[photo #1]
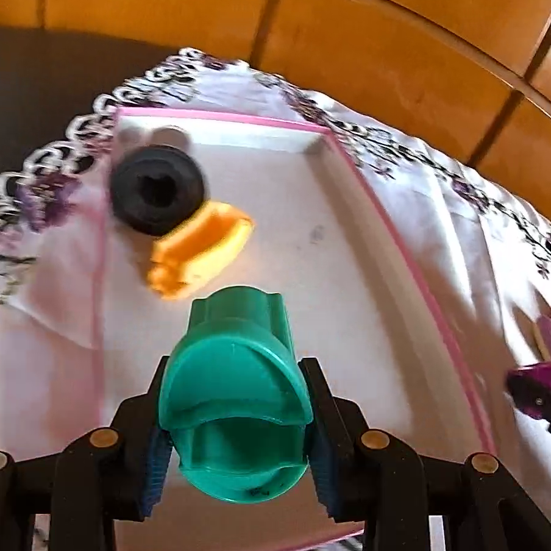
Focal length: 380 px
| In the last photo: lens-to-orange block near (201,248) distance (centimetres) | 20.3 |
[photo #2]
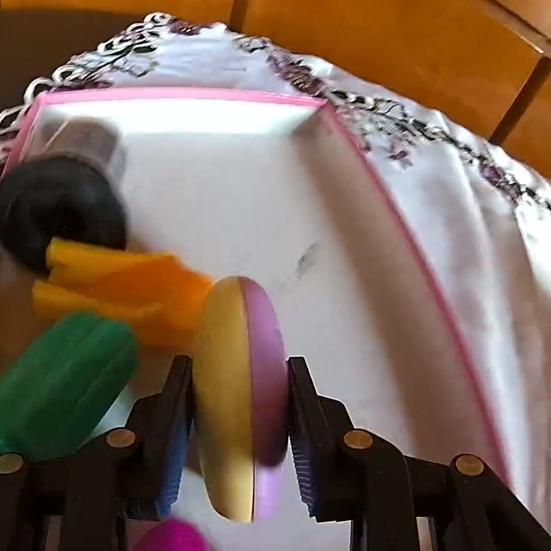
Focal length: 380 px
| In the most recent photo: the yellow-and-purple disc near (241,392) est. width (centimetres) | 2.5 |
